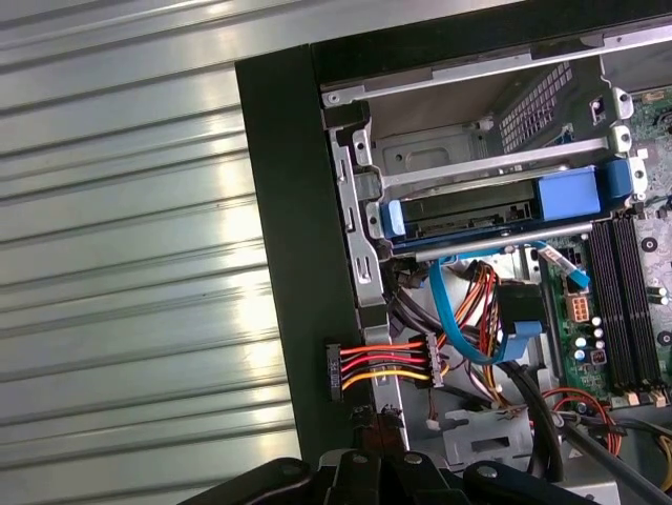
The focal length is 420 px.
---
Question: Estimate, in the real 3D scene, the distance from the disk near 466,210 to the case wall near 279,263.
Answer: 93 millimeters

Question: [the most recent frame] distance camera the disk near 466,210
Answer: 200 millimeters

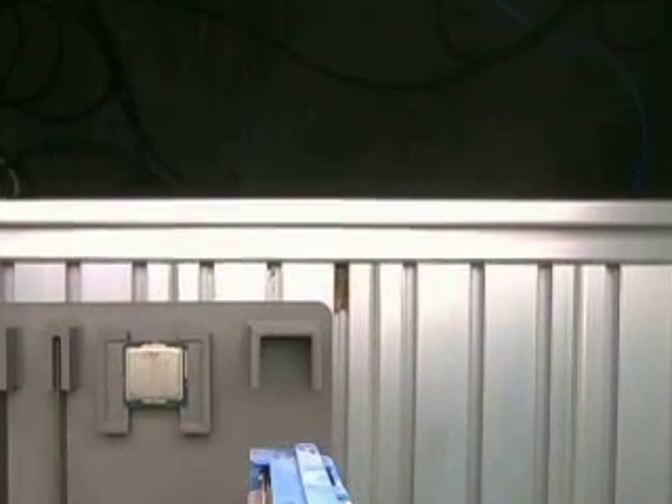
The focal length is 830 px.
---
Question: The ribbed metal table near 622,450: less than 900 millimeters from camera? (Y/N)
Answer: Y

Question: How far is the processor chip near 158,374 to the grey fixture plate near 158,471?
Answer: 59 millimeters

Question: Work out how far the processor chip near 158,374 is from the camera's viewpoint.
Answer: 461 millimeters

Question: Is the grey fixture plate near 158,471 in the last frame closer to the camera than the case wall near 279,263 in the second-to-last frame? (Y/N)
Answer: N

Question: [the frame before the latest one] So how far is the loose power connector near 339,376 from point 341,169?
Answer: 90 millimeters

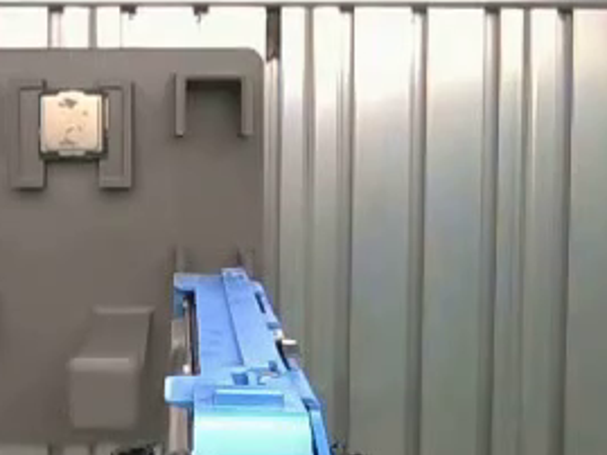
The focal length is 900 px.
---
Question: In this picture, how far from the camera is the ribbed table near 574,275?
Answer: 522 millimeters

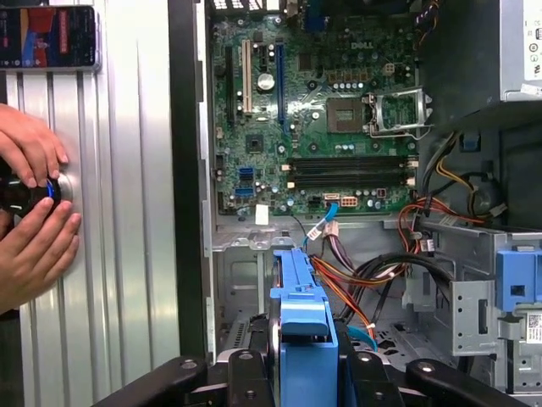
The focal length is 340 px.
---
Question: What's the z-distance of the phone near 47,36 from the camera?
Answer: 416 millimeters

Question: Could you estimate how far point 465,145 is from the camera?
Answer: 411 millimeters

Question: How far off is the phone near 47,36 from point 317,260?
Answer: 435 millimeters

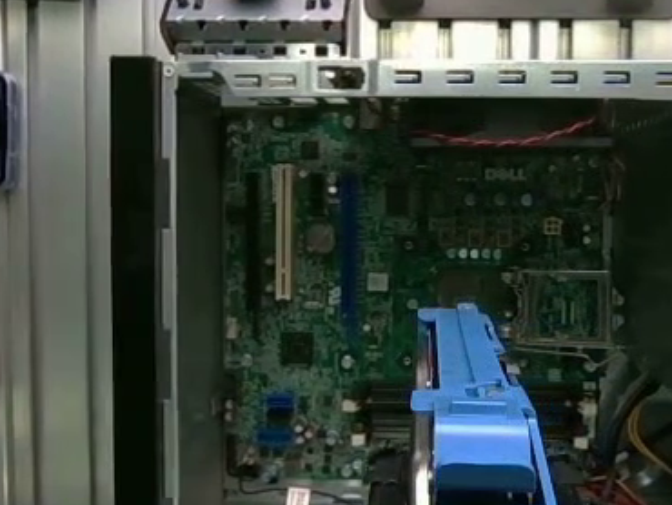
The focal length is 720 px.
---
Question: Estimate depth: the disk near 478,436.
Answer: 128 millimeters

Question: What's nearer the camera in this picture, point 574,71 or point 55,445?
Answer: Point 574,71

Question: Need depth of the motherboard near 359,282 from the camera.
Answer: 464 millimeters

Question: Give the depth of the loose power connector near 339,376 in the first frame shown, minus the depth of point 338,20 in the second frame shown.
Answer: -1178 millimeters

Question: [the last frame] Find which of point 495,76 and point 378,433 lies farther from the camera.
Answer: Point 378,433

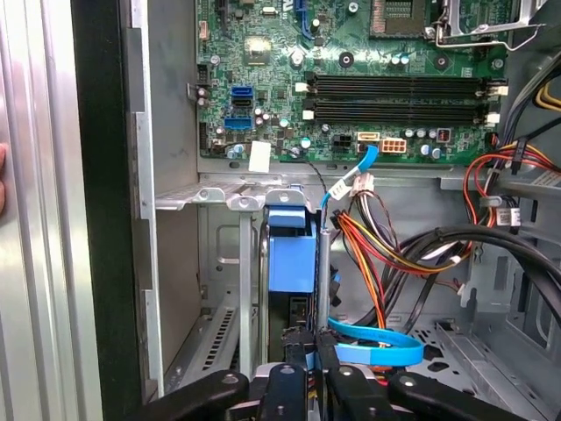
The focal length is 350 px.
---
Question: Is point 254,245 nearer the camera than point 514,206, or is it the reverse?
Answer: Point 254,245

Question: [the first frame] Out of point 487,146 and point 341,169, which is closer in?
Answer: Point 341,169

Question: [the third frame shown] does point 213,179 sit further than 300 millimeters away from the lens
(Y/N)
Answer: Y

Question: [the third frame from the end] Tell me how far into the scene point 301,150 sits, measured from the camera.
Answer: 409 millimeters

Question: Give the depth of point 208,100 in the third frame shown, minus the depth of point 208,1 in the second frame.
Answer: -854 millimeters

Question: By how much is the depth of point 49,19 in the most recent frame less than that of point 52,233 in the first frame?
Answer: 77 millimeters

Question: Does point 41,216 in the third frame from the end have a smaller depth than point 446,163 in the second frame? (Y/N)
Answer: Y

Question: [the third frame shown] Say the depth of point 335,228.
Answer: 503 millimeters

